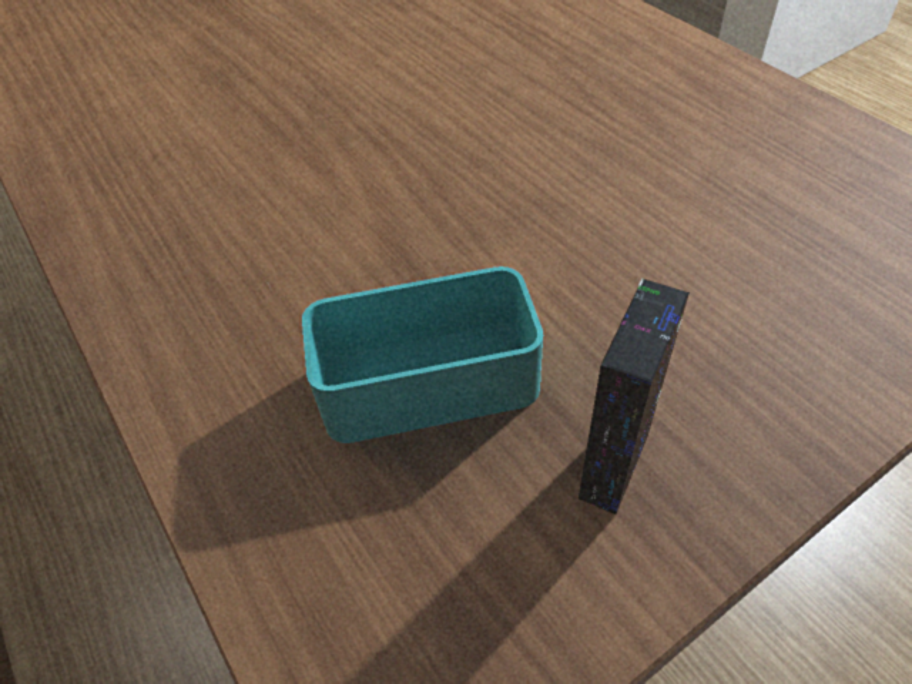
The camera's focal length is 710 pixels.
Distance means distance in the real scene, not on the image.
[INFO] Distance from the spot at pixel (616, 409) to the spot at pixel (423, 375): 11.8 centimeters
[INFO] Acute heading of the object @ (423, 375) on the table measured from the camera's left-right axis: 12°
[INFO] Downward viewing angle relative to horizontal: 51°
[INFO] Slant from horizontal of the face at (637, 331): 0°
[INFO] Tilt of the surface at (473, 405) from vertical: 0°
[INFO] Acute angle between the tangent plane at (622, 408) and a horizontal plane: 90°
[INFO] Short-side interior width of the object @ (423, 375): 6.4 centimeters
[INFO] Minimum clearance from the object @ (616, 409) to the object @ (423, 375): 4.8 centimeters
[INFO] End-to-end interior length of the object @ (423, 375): 13.1 centimeters
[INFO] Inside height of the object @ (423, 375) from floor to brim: 5.2 centimeters
